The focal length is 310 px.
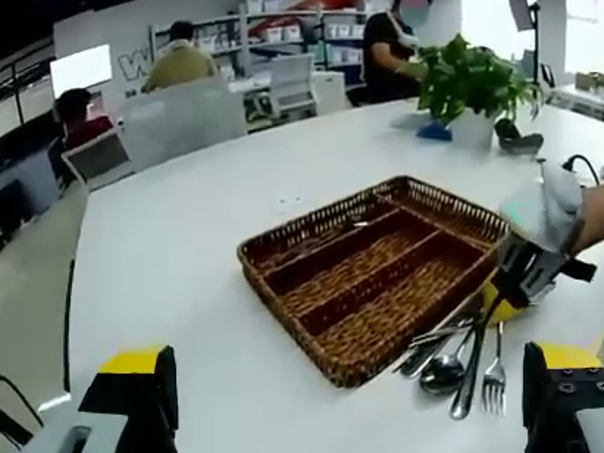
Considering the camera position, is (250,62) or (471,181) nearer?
(471,181)

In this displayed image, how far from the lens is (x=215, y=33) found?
4725 mm

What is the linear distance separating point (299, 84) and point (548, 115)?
2.254 m

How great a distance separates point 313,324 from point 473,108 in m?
0.729

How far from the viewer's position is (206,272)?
467mm

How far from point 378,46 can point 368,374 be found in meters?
1.601

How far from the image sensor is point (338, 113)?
1.276 m

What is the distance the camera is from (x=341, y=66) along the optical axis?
485.3 cm

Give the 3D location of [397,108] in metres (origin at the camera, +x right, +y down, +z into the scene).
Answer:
(0.431, -0.546, 1.303)

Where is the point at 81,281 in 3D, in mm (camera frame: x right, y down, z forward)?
(-424, 106, 474)

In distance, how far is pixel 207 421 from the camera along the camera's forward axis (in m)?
0.261

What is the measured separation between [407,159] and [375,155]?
0.092 meters

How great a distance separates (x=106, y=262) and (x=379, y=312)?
0.508 metres

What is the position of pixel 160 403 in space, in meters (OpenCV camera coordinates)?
(-0.045, 0.054, 0.077)

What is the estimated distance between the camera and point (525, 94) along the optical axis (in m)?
0.632

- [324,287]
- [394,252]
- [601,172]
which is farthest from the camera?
[601,172]

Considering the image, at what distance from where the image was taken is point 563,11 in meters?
2.618

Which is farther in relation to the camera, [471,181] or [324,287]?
[471,181]

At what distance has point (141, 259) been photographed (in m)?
0.517

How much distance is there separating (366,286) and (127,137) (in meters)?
1.049

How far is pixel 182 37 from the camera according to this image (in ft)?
6.653

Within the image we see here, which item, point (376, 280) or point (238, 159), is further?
point (238, 159)

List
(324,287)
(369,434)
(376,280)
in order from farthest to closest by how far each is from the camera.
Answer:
(324,287)
(376,280)
(369,434)
